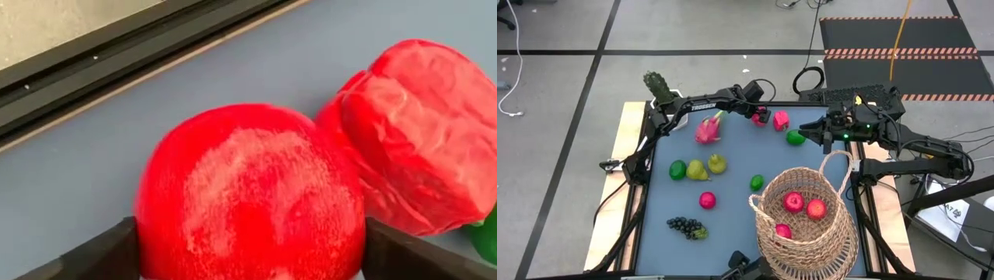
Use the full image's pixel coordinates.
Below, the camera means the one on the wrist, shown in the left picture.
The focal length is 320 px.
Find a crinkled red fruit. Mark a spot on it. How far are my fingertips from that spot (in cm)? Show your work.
Where the fingertips would meet: pixel (249, 235), depth: about 11.0 cm
Crinkled red fruit: pixel (434, 132), depth: about 12.0 cm
Forward = object depth - fingertip depth = 12.0 - 11.0 = 1.0 cm
Right of the fingertips: about 7.1 cm
Down from the fingertips: about -3.7 cm
Total distance = sqrt(forward^2 + right^2 + down^2) = sqrt(1.0^2 + 7.1^2 + (-3.7)^2) = 8.1 cm
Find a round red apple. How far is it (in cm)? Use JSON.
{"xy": [249, 218], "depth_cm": 8.6}
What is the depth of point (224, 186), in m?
0.087
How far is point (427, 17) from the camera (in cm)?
21.1
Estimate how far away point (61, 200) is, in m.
0.135
